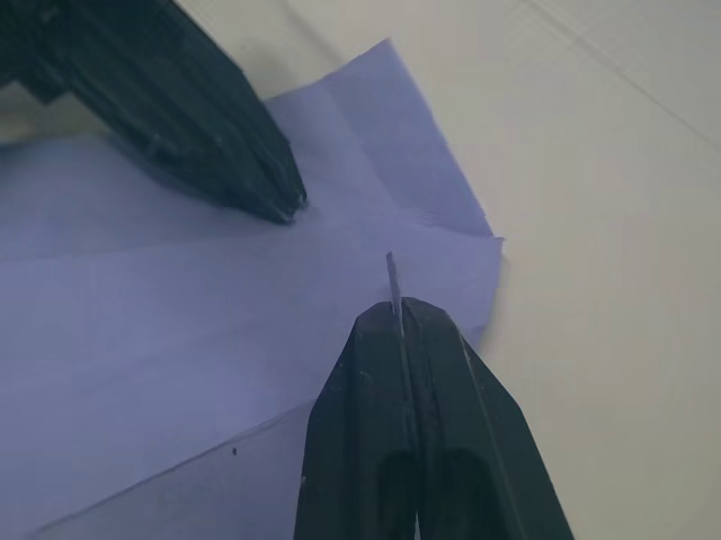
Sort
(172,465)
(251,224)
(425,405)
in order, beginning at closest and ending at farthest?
(425,405) → (172,465) → (251,224)

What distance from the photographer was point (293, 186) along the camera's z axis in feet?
0.405

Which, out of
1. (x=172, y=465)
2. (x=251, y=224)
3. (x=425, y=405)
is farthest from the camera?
(x=251, y=224)

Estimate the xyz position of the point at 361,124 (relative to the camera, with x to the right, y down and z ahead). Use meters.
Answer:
(0.000, -0.049, 0.153)

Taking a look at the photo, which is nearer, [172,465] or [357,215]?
[172,465]

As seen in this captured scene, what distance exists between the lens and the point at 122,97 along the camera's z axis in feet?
0.346

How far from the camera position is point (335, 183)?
5.47 inches

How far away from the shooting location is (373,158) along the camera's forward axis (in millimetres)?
146

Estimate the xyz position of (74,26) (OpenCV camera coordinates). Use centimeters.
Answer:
(-6.7, -5.7, 10.3)

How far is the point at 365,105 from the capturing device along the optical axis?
0.518 ft

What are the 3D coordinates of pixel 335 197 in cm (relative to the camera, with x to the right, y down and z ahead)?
(-0.8, -2.1, 13.6)

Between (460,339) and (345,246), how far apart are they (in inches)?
2.28

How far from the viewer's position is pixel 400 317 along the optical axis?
0.082 m

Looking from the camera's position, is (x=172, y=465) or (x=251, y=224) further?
(x=251, y=224)

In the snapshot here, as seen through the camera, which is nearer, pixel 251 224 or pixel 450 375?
pixel 450 375

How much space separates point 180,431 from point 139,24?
96 millimetres

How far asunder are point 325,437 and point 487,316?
7.5cm

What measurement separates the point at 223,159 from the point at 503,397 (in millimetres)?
85

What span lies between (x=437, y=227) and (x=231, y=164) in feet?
0.210

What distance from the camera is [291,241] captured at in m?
0.125

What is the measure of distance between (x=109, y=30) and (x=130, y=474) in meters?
0.100

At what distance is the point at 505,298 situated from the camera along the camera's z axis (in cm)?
13.1

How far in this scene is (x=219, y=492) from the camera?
0.085 meters
